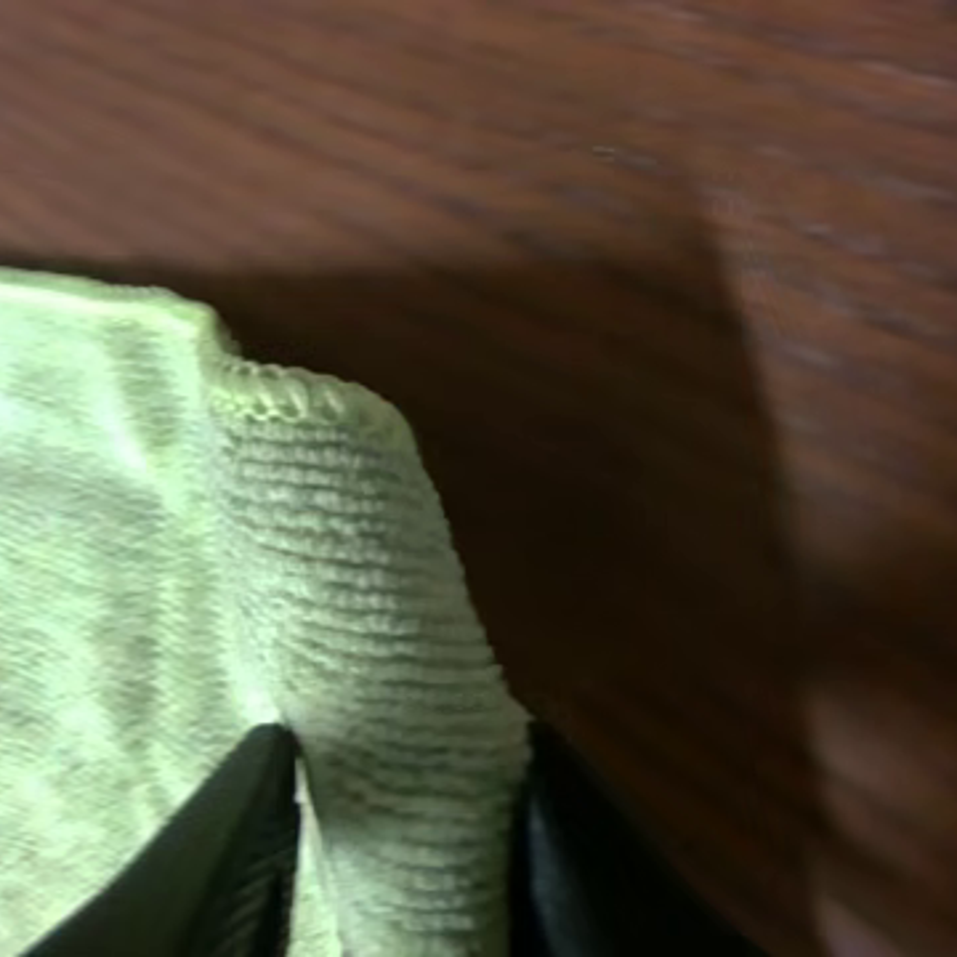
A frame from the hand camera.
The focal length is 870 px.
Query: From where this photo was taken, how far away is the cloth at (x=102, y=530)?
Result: approximately 0.143 metres
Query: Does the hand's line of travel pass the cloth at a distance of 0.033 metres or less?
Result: no
